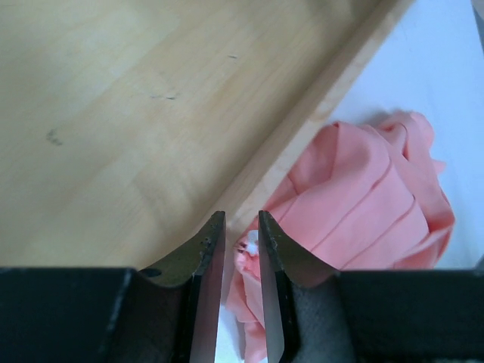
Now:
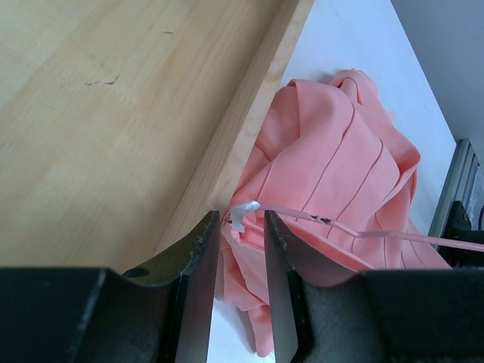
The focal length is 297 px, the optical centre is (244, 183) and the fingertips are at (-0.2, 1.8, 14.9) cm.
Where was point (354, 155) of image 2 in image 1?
[379, 207]
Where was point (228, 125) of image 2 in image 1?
[265, 154]
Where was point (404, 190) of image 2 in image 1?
[432, 248]
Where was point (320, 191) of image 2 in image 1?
[337, 233]
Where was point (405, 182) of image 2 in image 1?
[434, 241]
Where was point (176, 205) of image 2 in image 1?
[204, 215]
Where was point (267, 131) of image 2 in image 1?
[301, 166]
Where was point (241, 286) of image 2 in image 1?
[242, 301]
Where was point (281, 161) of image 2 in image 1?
[306, 198]
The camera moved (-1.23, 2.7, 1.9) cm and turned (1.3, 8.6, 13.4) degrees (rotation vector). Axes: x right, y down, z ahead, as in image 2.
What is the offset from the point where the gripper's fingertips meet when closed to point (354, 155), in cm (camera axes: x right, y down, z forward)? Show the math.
Same point in image 1: (379, 207)
Lens distortion: small
Without the rotation = (379, 207) rotated by (-1.3, -8.6, -13.4) degrees = (331, 187)
Parallax in y = 187 - 155 = 32 px
Pixels from centre = 187 - 183 = 4 px
Depth = (focal length × move down - pixels from centre × move ahead) / parallax = (297 × 2.7 - 4 × 1.9) / 32 = (801.9 - 7.6) / 32 = 794.3 / 32 = 24.8 cm
Right of the camera = (x - centre x) × depth / focal length = (354 - 244) × 24.8 / 297 = 9.2 cm
Down from the camera = (y - centre y) × depth / focal length = (155 - 183) × 24.8 / 297 = -2.3 cm
Offset = (right, down, depth) - fingertips = (9.2, -2.3, 24.8) - (-0.2, 1.8, 14.9) = (9.4, -4.1, 9.9) cm
Between the fingers? no
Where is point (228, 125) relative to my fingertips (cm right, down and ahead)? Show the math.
Same point in image 1: (265, 154)
Lens distortion: small
Without the rotation = (265, 154) rotated by (-1.3, -8.6, -13.4) degrees = (214, 162)
Parallax in y = 162 - 125 = 37 px
Pixels from centre = 162 - 183 = -21 px
Depth = (focal length × move down - pixels from centre × move ahead) / parallax = (297 × 2.7 - (-21) × 1.9) / 37 = (801.9 - (-39.9)) / 37 = 841.8 / 37 = 22.8 cm
Right of the camera = (x - centre x) × depth / focal length = (228 - 244) × 22.8 / 297 = -1.2 cm
Down from the camera = (y - centre y) × depth / focal length = (125 - 183) × 22.8 / 297 = -4.5 cm
Offset = (right, down, depth) - fingertips = (-1.2, -4.5, 22.8) - (-0.2, 1.8, 14.9) = (-1.0, -6.3, 7.9) cm
Between the fingers? no
